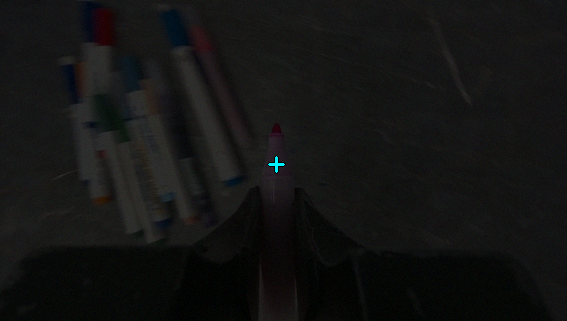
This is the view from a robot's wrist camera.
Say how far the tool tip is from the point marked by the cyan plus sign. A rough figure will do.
3 cm
